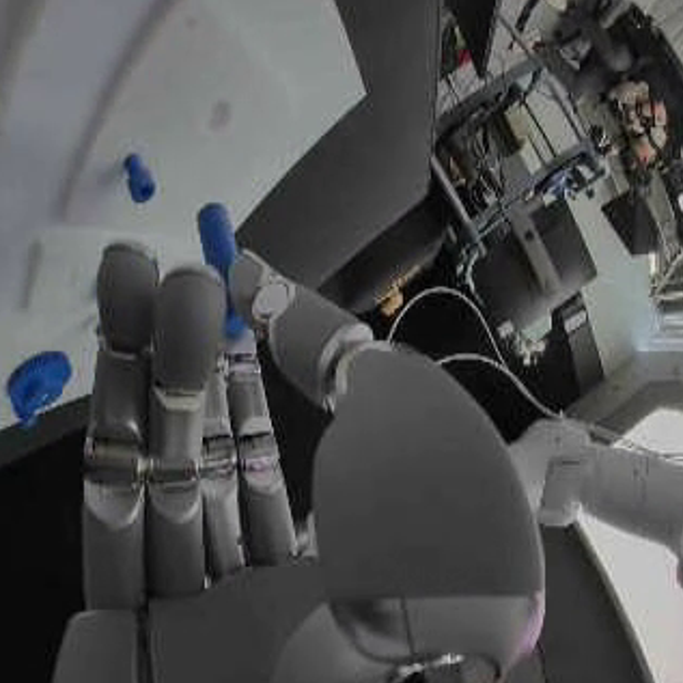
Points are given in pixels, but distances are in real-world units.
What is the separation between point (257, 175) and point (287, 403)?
1.293 metres

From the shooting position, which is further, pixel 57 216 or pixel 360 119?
pixel 360 119

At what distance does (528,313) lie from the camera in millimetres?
1092

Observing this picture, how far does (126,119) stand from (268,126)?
0.096 meters

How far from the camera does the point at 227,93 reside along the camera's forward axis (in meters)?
0.130

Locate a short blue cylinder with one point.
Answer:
(216, 235)

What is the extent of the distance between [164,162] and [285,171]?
117 mm

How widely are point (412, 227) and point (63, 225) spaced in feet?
4.275

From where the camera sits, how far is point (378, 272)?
4.430 feet

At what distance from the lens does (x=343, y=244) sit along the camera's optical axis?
1.746 ft

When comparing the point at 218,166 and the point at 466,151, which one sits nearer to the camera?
the point at 218,166

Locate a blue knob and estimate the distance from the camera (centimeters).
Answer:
[39,384], 15.2 centimeters

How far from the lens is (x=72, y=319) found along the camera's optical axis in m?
0.161

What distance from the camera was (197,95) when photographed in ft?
0.385

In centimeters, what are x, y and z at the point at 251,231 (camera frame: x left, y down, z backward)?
(9.0, -9.3, -28.3)

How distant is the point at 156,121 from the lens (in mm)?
111

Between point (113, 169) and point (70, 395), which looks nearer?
point (113, 169)

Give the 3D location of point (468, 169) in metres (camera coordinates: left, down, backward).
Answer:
(-0.525, -0.566, -1.075)

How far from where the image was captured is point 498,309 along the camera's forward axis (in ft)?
3.771
